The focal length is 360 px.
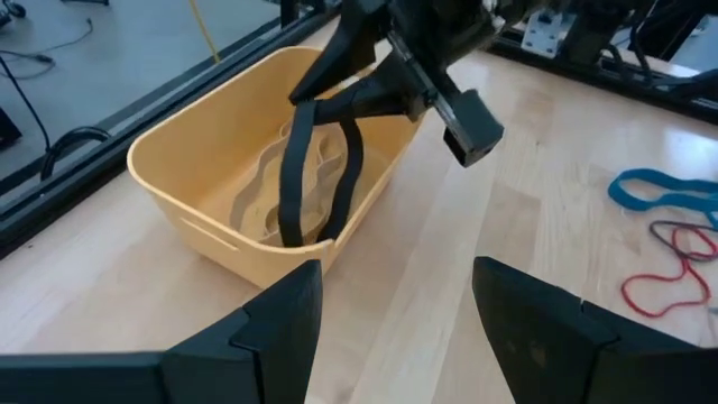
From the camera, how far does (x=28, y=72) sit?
1715mm

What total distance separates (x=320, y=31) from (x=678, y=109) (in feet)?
1.66

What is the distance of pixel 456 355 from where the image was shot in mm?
243

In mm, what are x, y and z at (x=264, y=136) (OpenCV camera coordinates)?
(-91, -64, 336)

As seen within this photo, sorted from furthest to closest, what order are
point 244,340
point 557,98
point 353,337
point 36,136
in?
point 36,136 → point 557,98 → point 353,337 → point 244,340

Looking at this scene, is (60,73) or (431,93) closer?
(431,93)

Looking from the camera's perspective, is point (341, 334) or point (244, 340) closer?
point (244, 340)

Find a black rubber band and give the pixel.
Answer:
[293, 168]

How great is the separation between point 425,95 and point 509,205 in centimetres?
17.3

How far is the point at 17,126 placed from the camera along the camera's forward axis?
147.7cm

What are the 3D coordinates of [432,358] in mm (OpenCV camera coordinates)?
(46, 101, 239)

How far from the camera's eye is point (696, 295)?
0.981 ft

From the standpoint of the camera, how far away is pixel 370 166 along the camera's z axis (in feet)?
1.14

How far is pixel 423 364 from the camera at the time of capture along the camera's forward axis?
0.24 m

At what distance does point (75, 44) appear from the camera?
6.283ft

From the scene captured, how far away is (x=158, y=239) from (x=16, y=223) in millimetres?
89

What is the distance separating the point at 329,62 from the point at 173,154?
125 millimetres

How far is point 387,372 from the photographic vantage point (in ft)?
0.76
